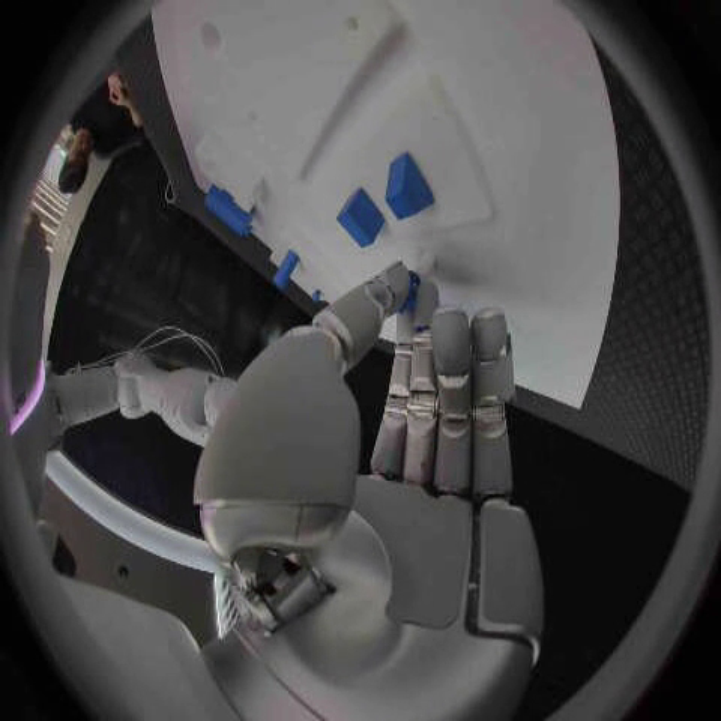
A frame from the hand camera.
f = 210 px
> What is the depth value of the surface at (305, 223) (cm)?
Maybe 17.0 cm.
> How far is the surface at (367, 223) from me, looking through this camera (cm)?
About 9.8 cm.
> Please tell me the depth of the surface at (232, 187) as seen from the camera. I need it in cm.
15.7 cm, roughly.
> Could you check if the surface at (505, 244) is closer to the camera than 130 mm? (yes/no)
yes
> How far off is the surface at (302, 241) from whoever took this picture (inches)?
Maybe 7.9 in.
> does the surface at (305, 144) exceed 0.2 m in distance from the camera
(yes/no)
no
